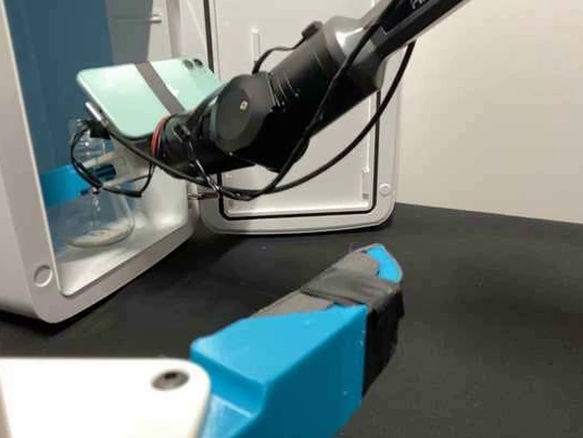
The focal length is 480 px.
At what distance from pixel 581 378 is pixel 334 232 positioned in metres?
0.353

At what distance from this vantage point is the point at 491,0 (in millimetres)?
685

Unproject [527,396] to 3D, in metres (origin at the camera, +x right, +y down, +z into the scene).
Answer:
(0.173, 0.130, 0.358)

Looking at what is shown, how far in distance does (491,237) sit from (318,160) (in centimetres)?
25.2

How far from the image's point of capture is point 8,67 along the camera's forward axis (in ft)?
1.234

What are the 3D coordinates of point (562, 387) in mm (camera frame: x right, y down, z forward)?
(204, 127, 367)

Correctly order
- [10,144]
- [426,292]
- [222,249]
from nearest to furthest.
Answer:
[10,144], [426,292], [222,249]

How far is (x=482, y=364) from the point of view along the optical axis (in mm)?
392

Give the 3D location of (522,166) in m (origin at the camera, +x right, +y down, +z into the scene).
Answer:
(0.348, -0.079, 0.724)

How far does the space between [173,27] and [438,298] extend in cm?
41.6

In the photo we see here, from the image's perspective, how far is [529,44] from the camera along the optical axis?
2.248ft

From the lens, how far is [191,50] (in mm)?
567

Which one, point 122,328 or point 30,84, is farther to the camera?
point 30,84

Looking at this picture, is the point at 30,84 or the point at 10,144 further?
the point at 30,84

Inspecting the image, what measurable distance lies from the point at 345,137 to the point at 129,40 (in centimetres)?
28.4

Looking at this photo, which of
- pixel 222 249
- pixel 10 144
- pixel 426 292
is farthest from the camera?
pixel 222 249

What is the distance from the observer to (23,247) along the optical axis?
0.405m

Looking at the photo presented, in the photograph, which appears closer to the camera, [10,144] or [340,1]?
[10,144]

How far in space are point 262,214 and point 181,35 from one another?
9.43 inches

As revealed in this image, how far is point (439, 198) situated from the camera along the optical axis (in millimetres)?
790

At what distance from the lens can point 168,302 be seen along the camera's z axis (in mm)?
497

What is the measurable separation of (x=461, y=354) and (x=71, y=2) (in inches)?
22.44

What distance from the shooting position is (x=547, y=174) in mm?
709
